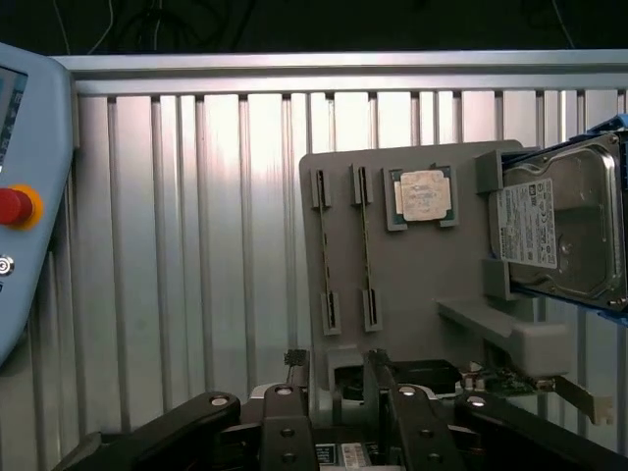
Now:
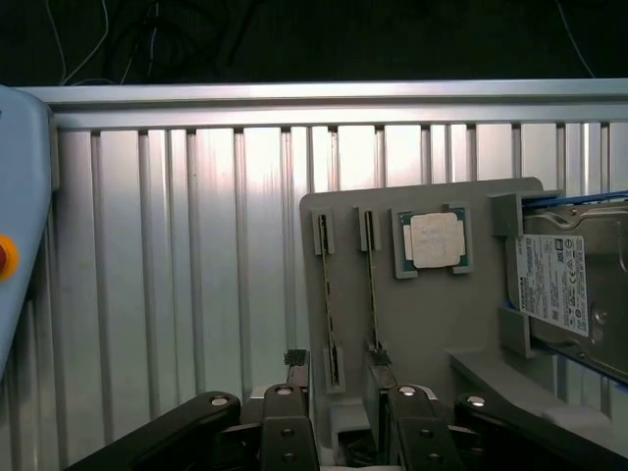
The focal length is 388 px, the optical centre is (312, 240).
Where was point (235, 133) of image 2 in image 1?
[240, 100]
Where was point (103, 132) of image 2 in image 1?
[119, 98]
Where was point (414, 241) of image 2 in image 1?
[404, 197]
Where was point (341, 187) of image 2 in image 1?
[337, 149]
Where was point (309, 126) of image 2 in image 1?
[308, 92]
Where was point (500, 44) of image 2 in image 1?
[495, 36]
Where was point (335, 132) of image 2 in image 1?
[331, 99]
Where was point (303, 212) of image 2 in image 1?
[302, 170]
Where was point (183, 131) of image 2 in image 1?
[192, 98]
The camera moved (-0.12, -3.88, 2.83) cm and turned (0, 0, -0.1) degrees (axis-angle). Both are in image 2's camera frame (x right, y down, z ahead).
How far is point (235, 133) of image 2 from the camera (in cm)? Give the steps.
Match in image 1: (240, 100)
Lens distortion: small
Without the rotation = (240, 100) rotated by (0, 0, 0.1) degrees = (240, 100)
Shift in y = 100 - 133 = -33 px
Pixels from centre = 100 - 240 = -140 px
Depth = (focal length * move down - pixels from centre * move ahead) / shift = (388 * (-3.88) - (-140) * 2.83) / (-33) = (-1505.44 - (-396.2)) / (-33) = -1109.24 / (-33) = 33.6 cm
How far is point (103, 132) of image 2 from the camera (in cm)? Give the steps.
Match in image 1: (119, 98)
Lens distortion: small
Without the rotation = (119, 98) rotated by (0, 0, 0.1) degrees = (119, 98)
Shift in y = 98 - 132 = -34 px
Pixels from centre = 98 - 240 = -142 px
Depth = (focal length * move down - pixels from centre * move ahead) / shift = (388 * (-3.88) - (-142) * 2.83) / (-34) = (-1505.44 - (-401.86)) / (-34) = -1103.58 / (-34) = 32.5 cm
